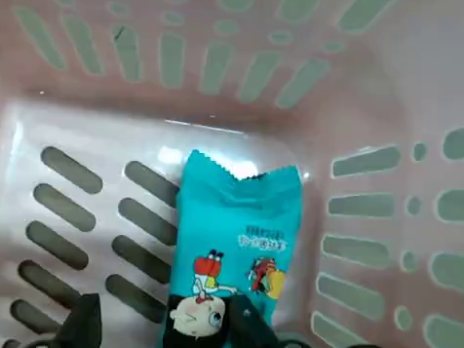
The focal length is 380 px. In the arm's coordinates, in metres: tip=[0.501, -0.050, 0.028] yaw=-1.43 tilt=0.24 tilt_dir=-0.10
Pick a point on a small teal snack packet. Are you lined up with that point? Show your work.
Small teal snack packet: pixel (239, 223)
Going straight down, the gripper lands at: (168, 306)
Gap right in the image ≈ 0.028 m
Gap up in the image ≈ 0.033 m
Image right, in the arm's axes = (cos(yaw), sin(yaw)) = (cos(-1.43), sin(-1.43)) = (0.140, -0.990)
Image up, in the arm's axes = (-sin(yaw), cos(yaw)) = (0.990, 0.140)
Move = gap right × image right + gap up × image up = 0.028 × (0.140, -0.990) + 0.033 × (0.990, 0.140) = (0.037, -0.023) m
Goal = tip + move = (0.501, -0.050) + (0.037, -0.023) = (0.538, -0.073) m
Distance to move = √(0.037² + (-0.023)²) = 0.044 m
Lined up (within 0.02 m)? 0.044 ≥ 0.02, so no
